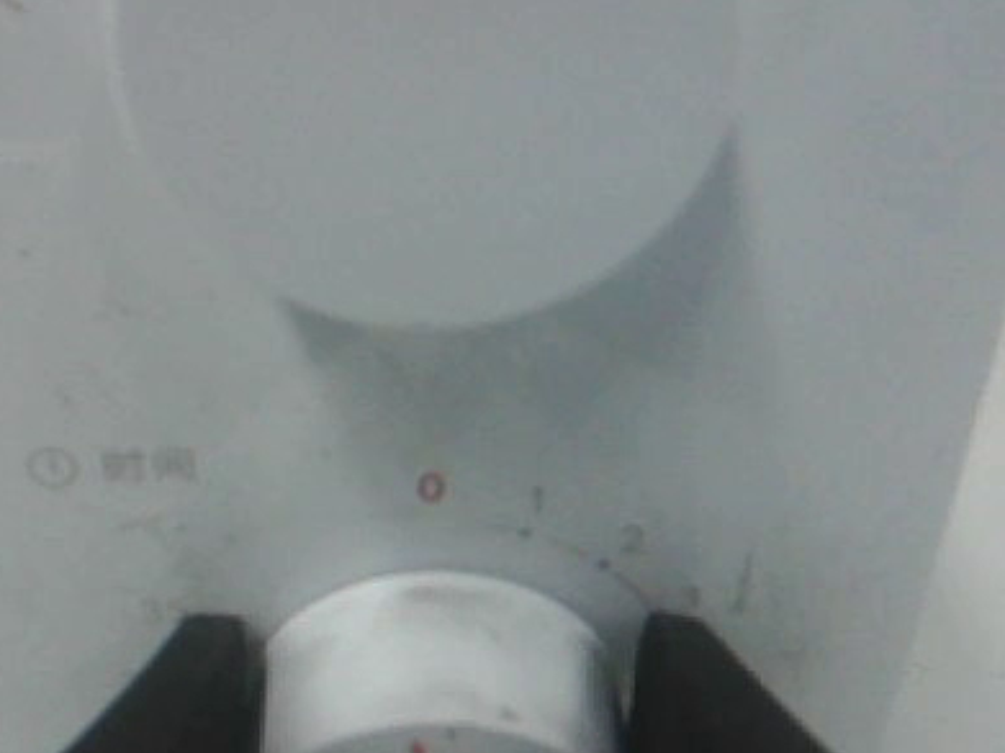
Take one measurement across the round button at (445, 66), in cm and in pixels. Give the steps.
Physical span ~ 3.6 cm
Endpoints: (114, 66), (733, 66)
Span in the image = 733 - 114 = 619 px
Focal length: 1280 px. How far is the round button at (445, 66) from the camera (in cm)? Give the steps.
Depth = focal length * physical span / span in the image = 1280 * 3.6 / 619 = 7.4 cm
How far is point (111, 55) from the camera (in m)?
0.07
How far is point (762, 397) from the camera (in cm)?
10.8
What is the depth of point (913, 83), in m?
0.09
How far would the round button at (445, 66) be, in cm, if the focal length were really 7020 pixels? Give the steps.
Depth = focal length * physical span / span in the image = 7020 * 3.6 / 619 = 40.8 cm
